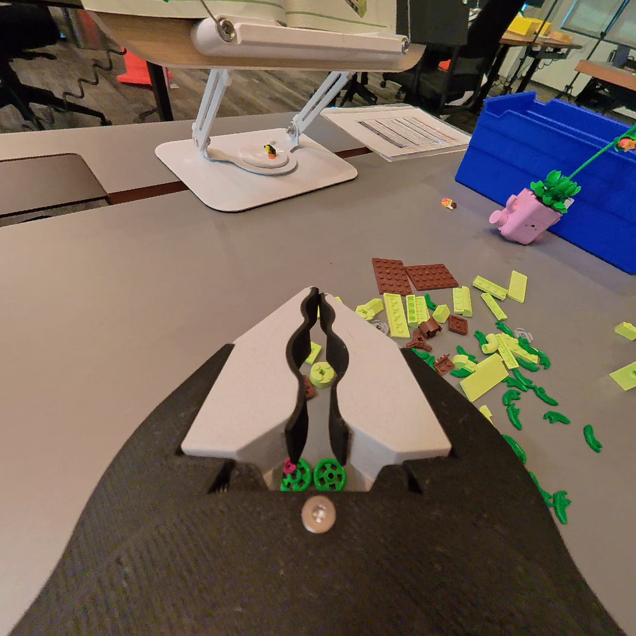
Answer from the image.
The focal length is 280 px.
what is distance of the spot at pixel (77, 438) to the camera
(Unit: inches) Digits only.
6.1

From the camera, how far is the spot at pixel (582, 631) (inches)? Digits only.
1.5

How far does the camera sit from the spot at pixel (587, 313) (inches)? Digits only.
11.5

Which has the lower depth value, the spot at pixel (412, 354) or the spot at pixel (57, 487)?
spot at pixel (412, 354)

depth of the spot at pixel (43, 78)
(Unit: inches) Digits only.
80.4

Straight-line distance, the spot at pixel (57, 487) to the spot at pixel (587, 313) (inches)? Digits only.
17.6

